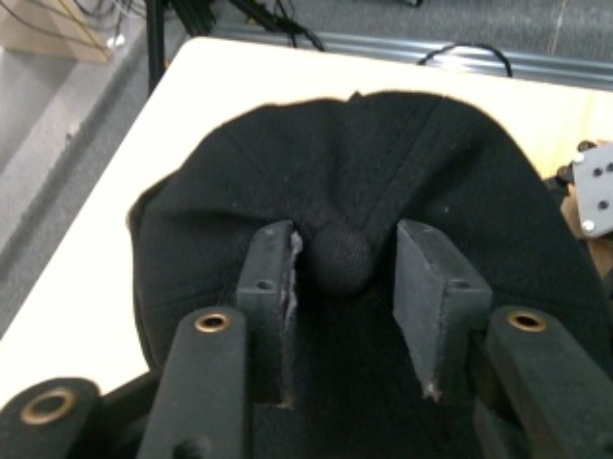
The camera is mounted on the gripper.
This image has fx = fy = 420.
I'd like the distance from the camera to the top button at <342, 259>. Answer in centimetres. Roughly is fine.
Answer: The z-distance from the camera to the top button at <342, 259> is 10 centimetres.
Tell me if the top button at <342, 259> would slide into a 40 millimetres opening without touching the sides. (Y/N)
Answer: Y
